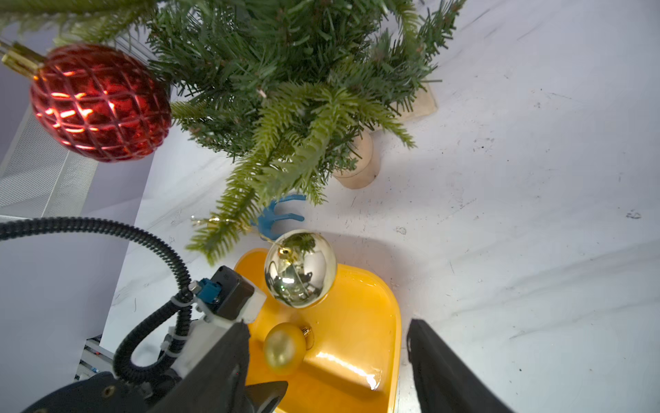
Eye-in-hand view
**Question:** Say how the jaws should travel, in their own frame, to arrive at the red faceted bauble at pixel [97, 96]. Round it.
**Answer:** left by 12 centimetres, up by 8 centimetres, forward by 7 centimetres

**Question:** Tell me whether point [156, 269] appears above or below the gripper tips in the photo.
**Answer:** above

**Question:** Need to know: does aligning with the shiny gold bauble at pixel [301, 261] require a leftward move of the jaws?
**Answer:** yes

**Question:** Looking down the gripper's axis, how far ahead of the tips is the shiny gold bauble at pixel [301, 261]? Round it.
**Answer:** 8 centimetres

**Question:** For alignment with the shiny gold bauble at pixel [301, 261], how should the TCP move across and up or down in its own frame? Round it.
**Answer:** left by 2 centimetres, down by 4 centimetres

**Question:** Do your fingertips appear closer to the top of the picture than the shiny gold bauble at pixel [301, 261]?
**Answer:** no

